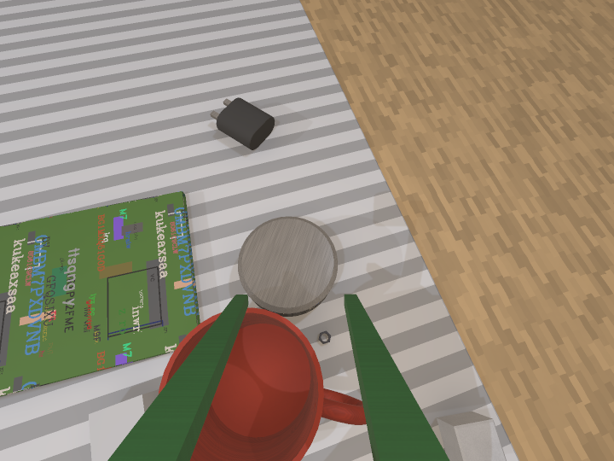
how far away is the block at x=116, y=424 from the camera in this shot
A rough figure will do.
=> 0.20 m
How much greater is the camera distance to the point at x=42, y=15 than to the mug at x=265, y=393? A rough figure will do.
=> 0.16 m
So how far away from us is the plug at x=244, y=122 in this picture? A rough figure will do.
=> 0.31 m
